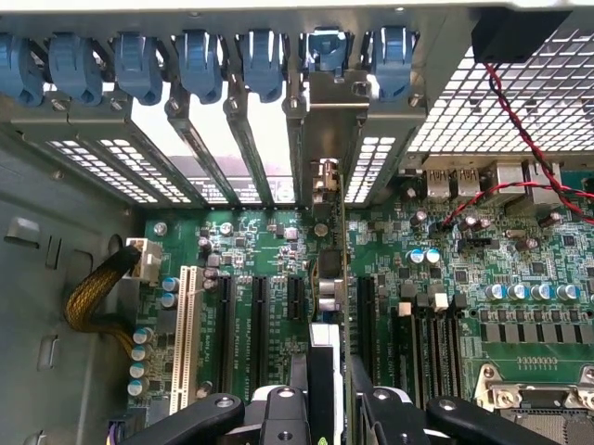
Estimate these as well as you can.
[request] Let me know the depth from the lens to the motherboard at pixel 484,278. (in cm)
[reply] Estimated at 21.6 cm.
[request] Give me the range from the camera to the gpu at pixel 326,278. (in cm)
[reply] Roughly 15.1 cm.
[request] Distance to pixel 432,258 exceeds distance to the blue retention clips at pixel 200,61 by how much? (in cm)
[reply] Roughly 10.0 cm.
